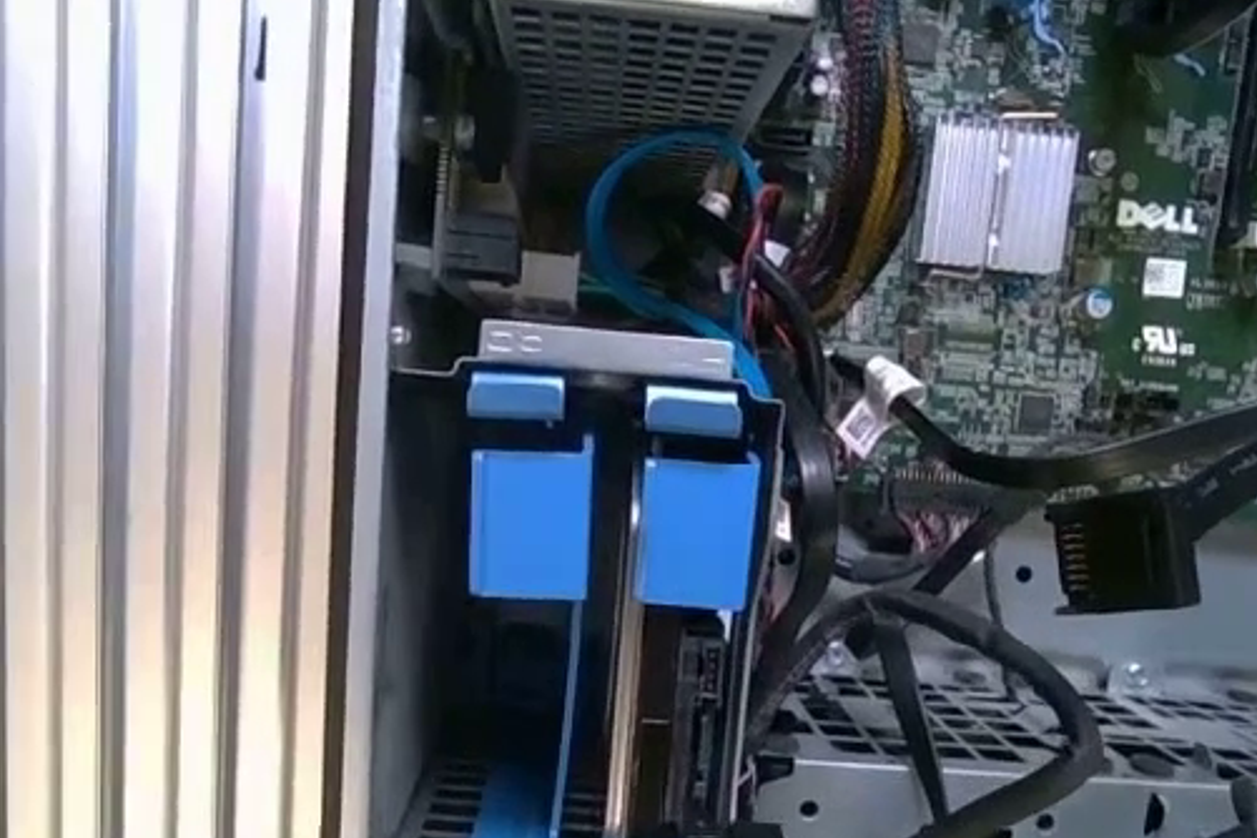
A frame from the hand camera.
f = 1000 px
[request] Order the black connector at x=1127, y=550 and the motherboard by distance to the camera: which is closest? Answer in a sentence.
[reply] Checking the black connector at x=1127, y=550 against the motherboard, the one with less depth is the black connector.
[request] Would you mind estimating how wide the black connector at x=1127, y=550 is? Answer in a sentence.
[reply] The physical width of the black connector at x=1127, y=550 comes out to 15 mm.
